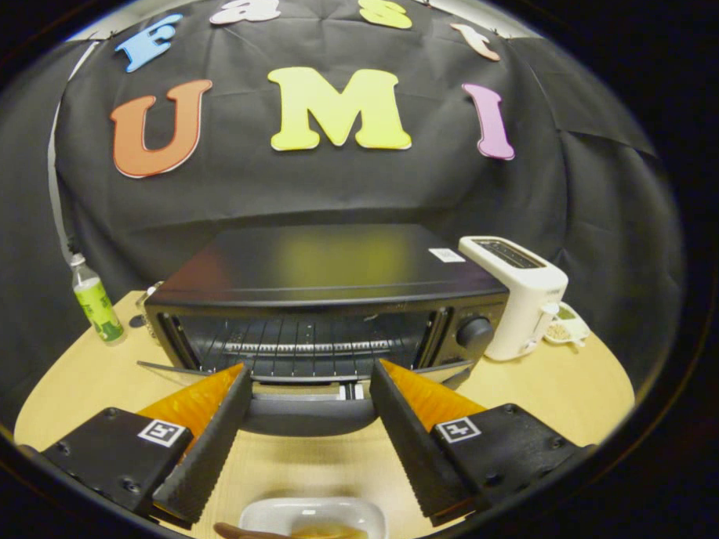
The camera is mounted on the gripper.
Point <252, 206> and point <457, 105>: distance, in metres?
around 0.668 m
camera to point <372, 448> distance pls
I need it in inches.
around 8.5 in
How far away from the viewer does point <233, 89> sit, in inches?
around 16.8 in
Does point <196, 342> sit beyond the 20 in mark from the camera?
no
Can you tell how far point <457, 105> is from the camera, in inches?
around 21.9 in
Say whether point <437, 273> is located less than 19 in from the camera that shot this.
yes
